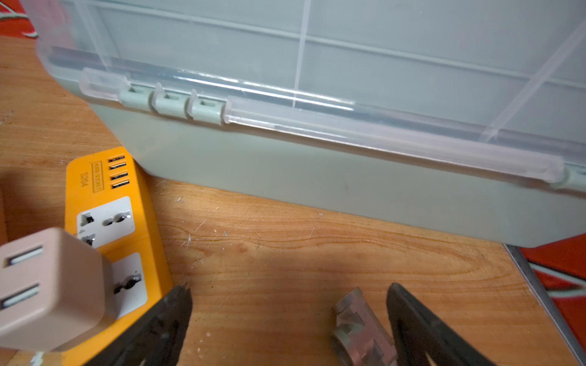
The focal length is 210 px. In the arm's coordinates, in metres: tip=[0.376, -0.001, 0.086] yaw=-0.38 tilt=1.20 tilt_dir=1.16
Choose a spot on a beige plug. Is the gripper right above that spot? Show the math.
Beige plug: pixel (47, 285)
Spot straight below the gripper: (277, 324)
Error right in the picture: about -0.101 m
Error up in the picture: about -0.001 m
Picture right, in the arm's axes = (cos(yaw), sin(yaw)) = (cos(-0.38), sin(-0.38)) = (0.929, -0.371)
Picture up, in the arm's axes = (-sin(yaw), cos(yaw)) = (0.371, 0.929)
Move = error right * picture right + error up * picture up = -0.101 * (0.929, -0.371) + (-0.001) * (0.371, 0.929) = (-0.094, 0.037) m
New position = tip + move = (0.376, -0.001) + (-0.094, 0.037) = (0.282, 0.036) m
Distance to move = sqrt((-0.094)^2 + 0.037^2) = 0.101 m
Lined up (within 0.02 m)? 0.101 >= 0.02, so no
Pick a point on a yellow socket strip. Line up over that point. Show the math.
Yellow socket strip: pixel (105, 196)
Spot straight below the gripper: (277, 324)
Error right in the picture: about -0.144 m
Error up in the picture: about 0.073 m
Picture right, in the arm's axes = (cos(yaw), sin(yaw)) = (cos(-0.38), sin(-0.38)) = (0.929, -0.371)
Picture up, in the arm's axes = (-sin(yaw), cos(yaw)) = (0.371, 0.929)
Move = error right * picture right + error up * picture up = -0.144 * (0.929, -0.371) + 0.073 * (0.371, 0.929) = (-0.107, 0.121) m
New position = tip + move = (0.376, -0.001) + (-0.107, 0.121) = (0.269, 0.120) m
Distance to move = sqrt((-0.107)^2 + 0.121^2) = 0.162 m
Already lined up (within 0.02 m)? 0.162 >= 0.02, so no
